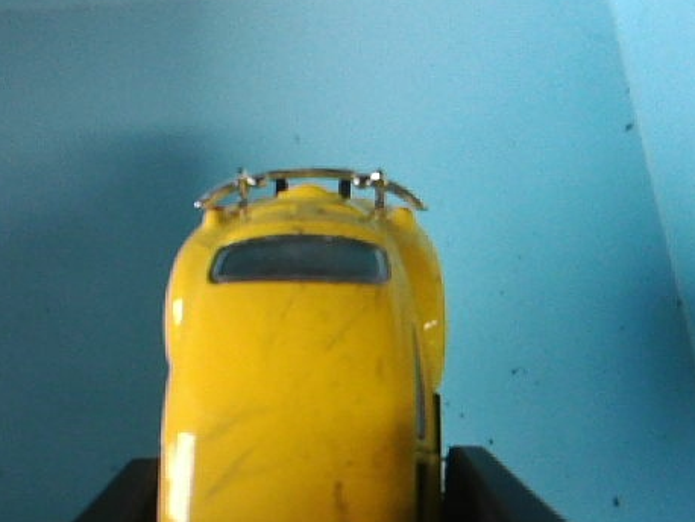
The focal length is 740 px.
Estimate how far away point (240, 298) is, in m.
0.100
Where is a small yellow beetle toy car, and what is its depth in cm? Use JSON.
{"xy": [301, 492], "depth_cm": 9.1}
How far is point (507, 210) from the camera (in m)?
0.215
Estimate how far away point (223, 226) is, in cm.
11.1
